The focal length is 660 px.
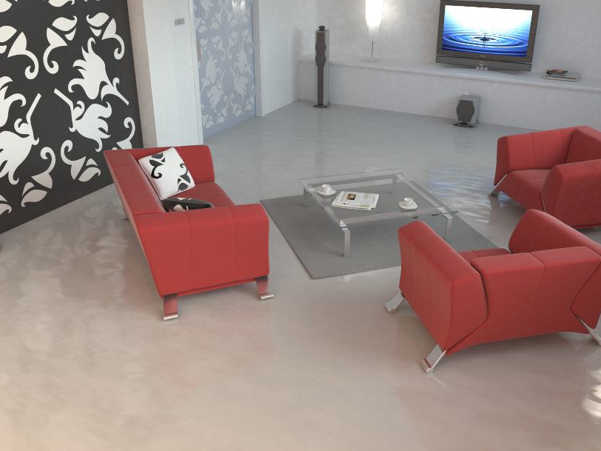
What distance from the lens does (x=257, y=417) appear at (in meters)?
3.70

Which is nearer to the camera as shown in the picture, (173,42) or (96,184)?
(96,184)

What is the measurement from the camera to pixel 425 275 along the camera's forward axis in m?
4.14

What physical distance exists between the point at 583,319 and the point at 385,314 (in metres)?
1.32

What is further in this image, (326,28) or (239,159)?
(326,28)

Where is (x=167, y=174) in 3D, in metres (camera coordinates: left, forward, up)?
(1.13, 5.67, 0.44)

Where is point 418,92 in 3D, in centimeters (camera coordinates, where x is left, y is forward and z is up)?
(-172, 950, 193)

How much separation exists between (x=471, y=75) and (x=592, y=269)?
5.68 meters

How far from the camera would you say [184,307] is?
4774 mm

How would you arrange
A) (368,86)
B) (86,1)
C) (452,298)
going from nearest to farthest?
(452,298) → (86,1) → (368,86)

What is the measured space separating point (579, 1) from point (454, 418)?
6.99 m

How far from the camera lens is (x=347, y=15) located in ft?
33.5

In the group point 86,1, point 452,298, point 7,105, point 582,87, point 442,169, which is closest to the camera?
point 452,298

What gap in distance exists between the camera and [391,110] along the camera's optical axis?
32.2ft

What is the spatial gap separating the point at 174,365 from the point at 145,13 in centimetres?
405

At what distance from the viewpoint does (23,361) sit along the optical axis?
4.21 metres

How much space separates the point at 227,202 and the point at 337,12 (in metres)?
5.79

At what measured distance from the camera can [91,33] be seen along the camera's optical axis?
6.42m

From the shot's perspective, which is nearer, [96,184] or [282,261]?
[282,261]

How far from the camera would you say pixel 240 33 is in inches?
348

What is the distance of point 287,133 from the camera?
873 cm

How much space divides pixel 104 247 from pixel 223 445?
2.69 metres

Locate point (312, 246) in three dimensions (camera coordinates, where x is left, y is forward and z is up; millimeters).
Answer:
(-106, 5633, -185)
